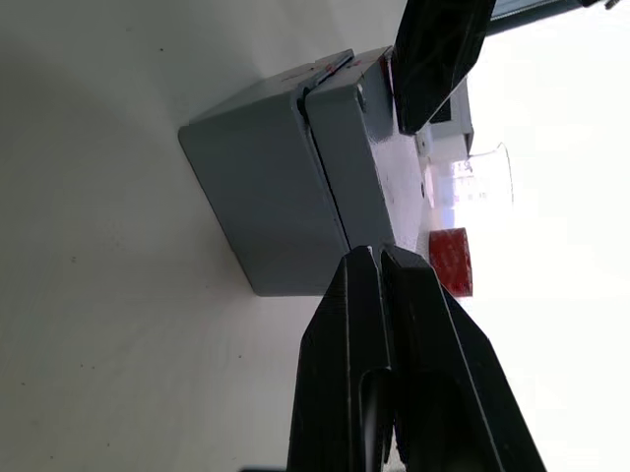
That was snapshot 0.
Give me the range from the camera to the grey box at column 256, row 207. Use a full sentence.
By my estimate, the grey box at column 256, row 207 is 12.7 cm from the camera.
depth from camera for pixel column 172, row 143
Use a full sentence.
Measured from the camera, pixel column 172, row 143 is 12.3 cm away.
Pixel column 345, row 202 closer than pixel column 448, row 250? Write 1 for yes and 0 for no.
1
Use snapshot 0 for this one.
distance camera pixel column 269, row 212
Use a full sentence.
The range from the camera to pixel column 269, row 212 is 12.6 cm.
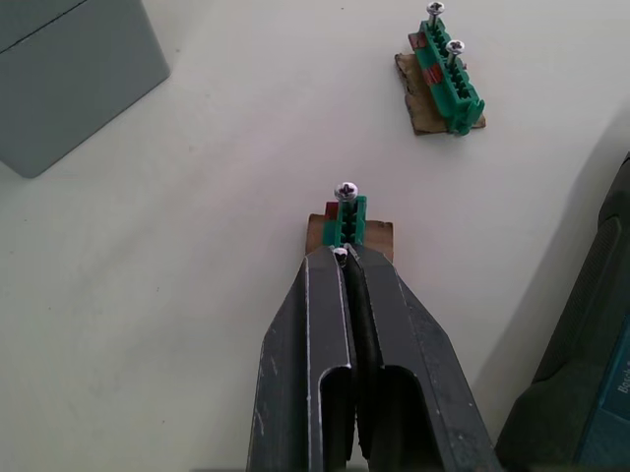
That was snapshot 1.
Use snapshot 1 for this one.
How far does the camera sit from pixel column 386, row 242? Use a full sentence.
Pixel column 386, row 242 is at a depth of 11.5 cm.
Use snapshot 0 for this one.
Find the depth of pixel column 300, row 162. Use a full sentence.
The distance between the lens and pixel column 300, row 162 is 11.1 cm.
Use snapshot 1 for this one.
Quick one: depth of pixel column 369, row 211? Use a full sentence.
In camera coordinates, pixel column 369, row 211 has a depth of 13.1 cm.
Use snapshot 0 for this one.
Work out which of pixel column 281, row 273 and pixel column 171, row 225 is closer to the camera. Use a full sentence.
Of pixel column 281, row 273 and pixel column 171, row 225, the one in front from the camera's view is pixel column 171, row 225.
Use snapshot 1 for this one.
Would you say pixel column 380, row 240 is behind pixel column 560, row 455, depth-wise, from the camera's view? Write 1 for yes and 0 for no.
1
